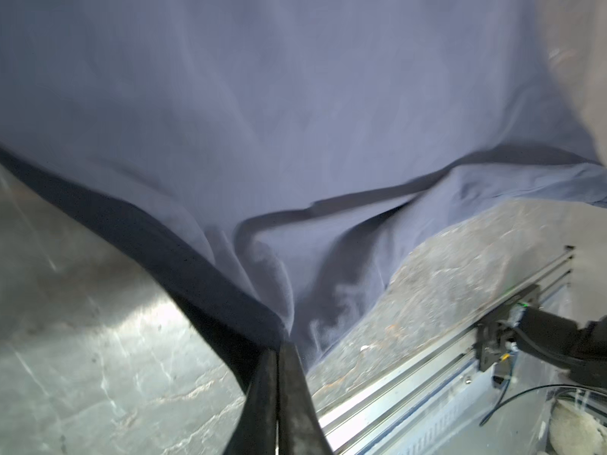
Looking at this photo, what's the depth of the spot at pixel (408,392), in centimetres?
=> 28.6
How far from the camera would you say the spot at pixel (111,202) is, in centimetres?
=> 11.3
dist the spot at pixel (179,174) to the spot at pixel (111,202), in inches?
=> 1.3
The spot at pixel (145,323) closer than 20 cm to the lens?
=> Yes.
